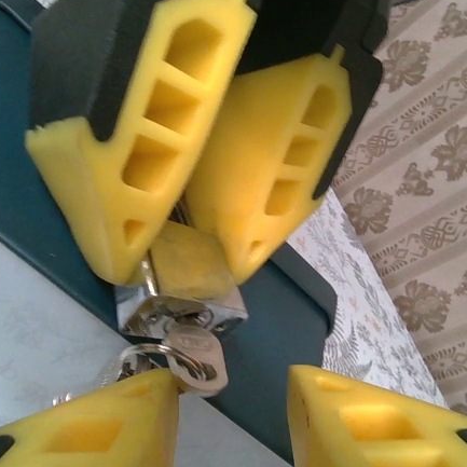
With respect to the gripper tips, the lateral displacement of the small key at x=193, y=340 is 0.01 m to the left.
